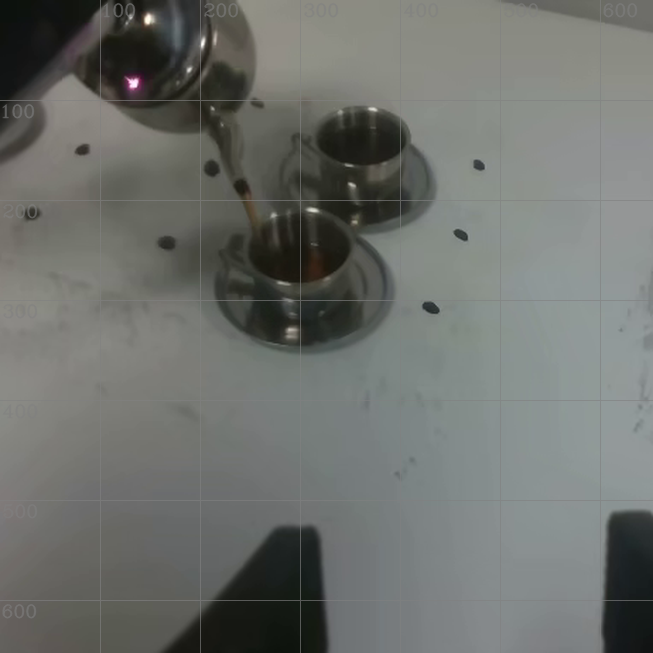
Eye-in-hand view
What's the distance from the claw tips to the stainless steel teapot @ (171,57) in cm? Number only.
29.9
